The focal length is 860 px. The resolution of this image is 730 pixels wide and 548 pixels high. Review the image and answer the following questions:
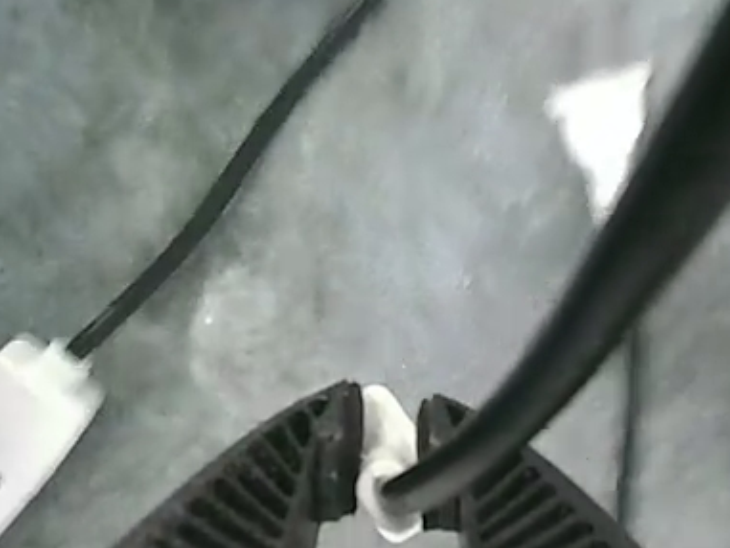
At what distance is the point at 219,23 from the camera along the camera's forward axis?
0.217 metres

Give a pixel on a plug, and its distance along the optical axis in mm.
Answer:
(380, 445), 128 mm

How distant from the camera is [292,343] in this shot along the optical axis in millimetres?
232

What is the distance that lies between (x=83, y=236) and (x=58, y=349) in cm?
2.9

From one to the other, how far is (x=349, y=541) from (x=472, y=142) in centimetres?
11.9

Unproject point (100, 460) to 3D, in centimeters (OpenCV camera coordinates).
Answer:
(-7.0, 5.0, 24.0)

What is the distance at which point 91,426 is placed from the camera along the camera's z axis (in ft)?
0.781

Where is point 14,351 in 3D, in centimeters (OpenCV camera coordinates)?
(-8.4, 1.9, 21.9)

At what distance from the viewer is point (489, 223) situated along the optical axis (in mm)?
223

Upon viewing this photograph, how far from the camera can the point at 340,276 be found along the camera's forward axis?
0.228 meters

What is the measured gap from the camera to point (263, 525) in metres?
0.102

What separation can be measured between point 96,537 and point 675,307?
0.169m

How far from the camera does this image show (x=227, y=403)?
0.768ft

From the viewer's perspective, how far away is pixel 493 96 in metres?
0.216

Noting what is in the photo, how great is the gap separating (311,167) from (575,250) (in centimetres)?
7.2
